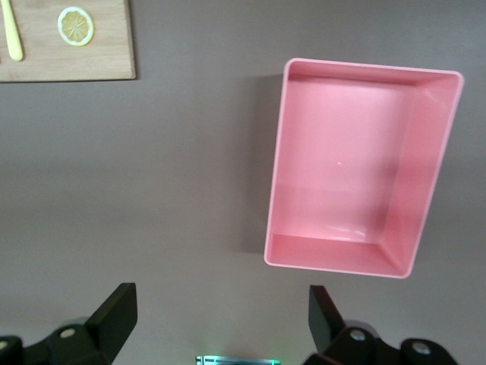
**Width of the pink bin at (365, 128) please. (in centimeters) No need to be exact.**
25 centimeters.

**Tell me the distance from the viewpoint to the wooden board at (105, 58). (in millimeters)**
497 millimeters.

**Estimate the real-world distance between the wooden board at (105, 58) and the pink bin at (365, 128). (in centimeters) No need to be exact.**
47 centimeters.

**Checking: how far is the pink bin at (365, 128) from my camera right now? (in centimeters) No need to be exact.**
51 centimeters.

